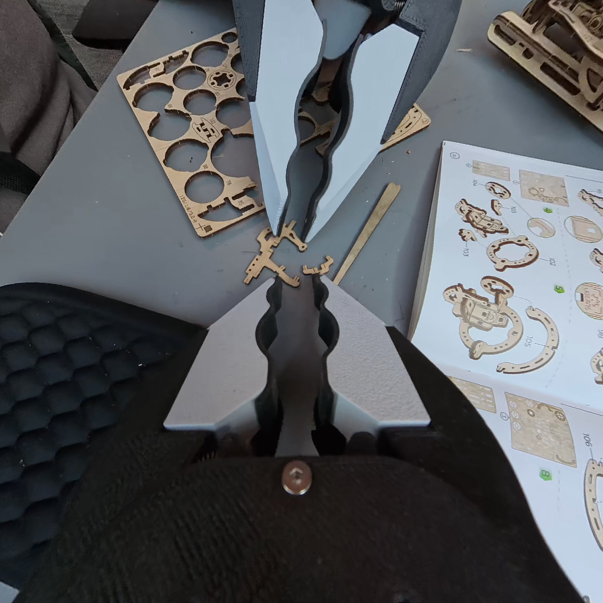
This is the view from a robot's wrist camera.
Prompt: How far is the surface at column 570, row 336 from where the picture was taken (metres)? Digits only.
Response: 0.126

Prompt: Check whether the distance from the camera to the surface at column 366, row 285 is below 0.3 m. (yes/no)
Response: yes

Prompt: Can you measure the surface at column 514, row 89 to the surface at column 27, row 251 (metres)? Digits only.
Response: 0.364

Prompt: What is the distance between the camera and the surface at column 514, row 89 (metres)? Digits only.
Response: 0.190

